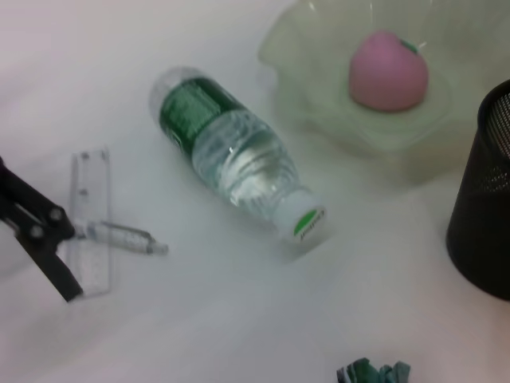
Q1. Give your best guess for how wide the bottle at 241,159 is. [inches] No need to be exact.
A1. 2 inches

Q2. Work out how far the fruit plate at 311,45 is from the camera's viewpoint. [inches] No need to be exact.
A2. 17 inches

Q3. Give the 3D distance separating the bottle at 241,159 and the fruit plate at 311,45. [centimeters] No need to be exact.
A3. 17 centimeters

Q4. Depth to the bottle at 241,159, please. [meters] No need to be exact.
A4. 0.32 meters

